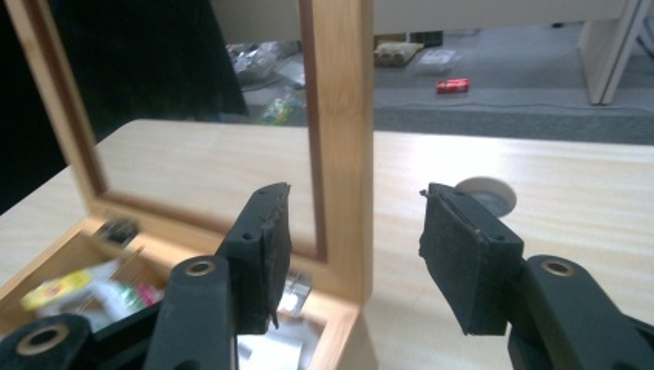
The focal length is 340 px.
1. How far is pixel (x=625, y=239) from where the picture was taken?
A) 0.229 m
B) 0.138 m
A
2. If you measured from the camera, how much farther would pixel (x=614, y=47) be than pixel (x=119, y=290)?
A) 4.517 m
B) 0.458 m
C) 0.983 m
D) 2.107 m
C
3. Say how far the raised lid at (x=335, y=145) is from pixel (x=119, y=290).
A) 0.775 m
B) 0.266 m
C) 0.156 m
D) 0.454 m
C
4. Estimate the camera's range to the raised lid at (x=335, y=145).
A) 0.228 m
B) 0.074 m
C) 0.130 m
C
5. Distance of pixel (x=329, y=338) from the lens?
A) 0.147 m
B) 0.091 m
A
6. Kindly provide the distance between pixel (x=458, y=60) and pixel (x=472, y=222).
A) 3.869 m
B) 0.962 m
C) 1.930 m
C
